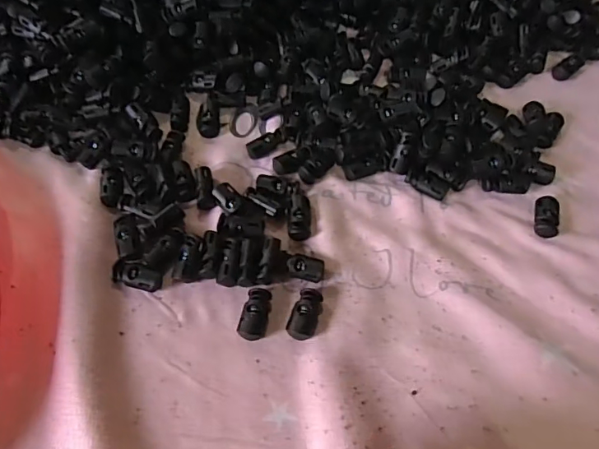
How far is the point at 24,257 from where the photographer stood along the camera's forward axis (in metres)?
0.280

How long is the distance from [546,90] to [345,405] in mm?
280

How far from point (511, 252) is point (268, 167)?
0.159m

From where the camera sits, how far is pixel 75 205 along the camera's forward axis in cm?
28.8

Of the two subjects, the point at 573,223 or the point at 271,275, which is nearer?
the point at 271,275

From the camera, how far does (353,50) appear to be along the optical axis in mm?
371

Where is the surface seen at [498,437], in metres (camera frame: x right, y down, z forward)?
(0.098, 0.105, 0.242)

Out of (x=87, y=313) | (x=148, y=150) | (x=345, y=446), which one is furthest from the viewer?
(x=148, y=150)

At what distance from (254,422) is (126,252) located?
0.119 meters

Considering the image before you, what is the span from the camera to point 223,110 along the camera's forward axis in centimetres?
34.5

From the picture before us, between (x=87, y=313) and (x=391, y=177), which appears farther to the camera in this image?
(x=391, y=177)

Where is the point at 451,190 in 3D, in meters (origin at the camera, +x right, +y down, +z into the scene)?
(0.098, -0.022, 0.319)

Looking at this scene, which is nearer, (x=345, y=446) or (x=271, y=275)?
(x=345, y=446)

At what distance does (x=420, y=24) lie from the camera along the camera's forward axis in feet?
1.248

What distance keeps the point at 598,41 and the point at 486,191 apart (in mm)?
176

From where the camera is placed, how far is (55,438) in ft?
0.753

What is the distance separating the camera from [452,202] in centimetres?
31.3

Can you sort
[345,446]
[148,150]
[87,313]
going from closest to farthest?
[345,446] → [87,313] → [148,150]

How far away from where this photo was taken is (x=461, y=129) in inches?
12.67

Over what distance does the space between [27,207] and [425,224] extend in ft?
0.811

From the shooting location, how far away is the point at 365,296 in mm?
276

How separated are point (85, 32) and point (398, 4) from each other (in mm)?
233

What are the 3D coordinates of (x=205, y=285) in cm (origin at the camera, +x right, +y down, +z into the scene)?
(-5.4, 3.5, 27.7)
